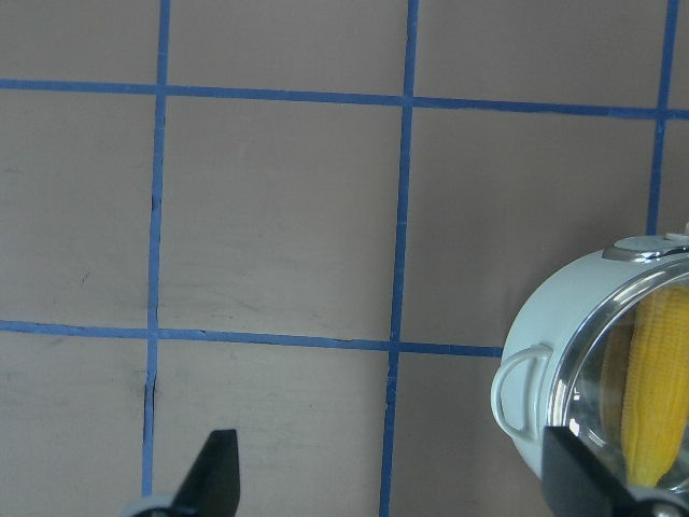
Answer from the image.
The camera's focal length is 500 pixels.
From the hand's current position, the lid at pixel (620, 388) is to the right.
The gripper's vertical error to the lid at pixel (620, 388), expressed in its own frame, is 0.088 m down.
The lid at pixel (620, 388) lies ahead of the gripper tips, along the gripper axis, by 0.279 m.
